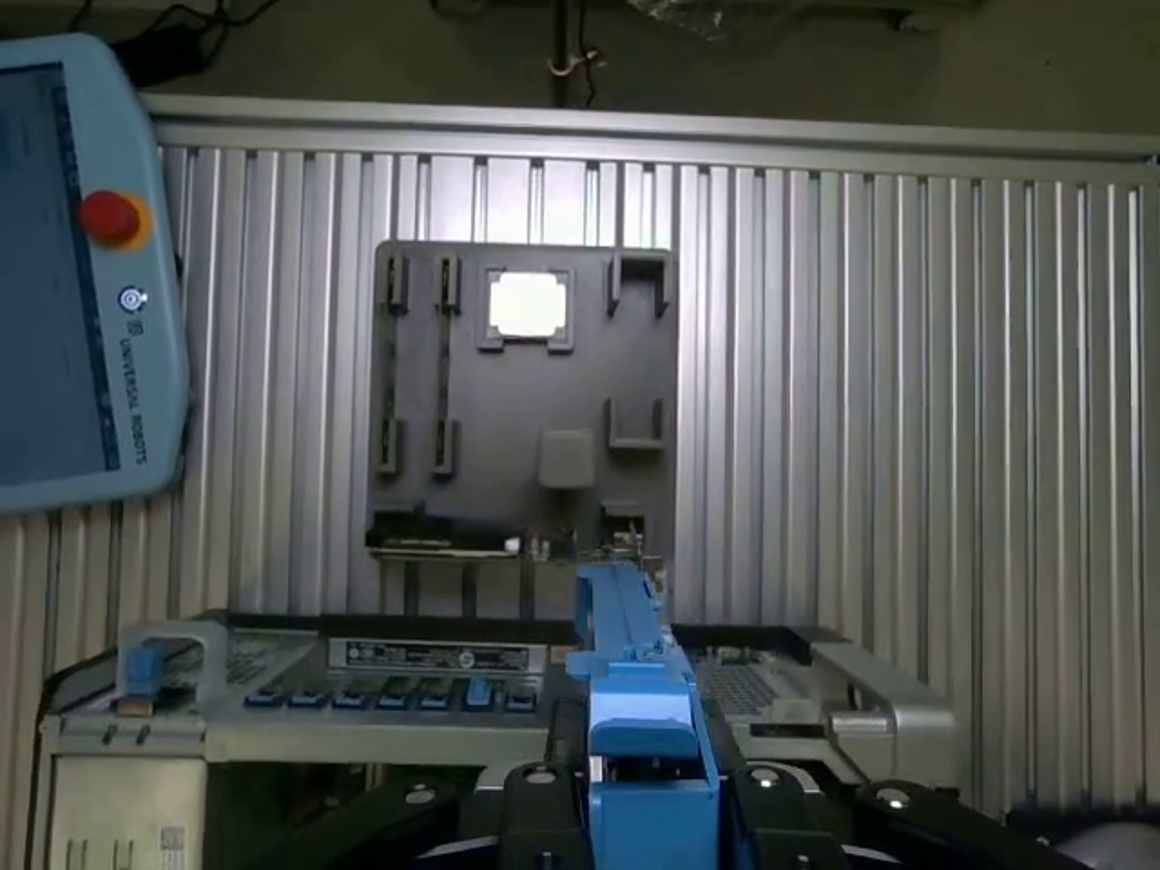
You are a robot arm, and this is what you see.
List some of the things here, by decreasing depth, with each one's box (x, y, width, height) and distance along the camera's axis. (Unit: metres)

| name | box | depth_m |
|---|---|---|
| black plastic fixture tray | [366, 243, 312, 315] | 0.480 |
| grey plastic block | [538, 430, 58, 61] | 0.347 |

